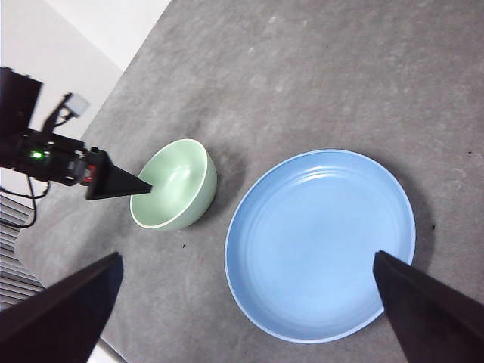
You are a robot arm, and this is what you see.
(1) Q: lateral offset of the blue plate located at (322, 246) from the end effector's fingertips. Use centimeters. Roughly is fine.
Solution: 8 centimeters to the right
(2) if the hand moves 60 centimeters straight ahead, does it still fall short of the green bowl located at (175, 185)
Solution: nope
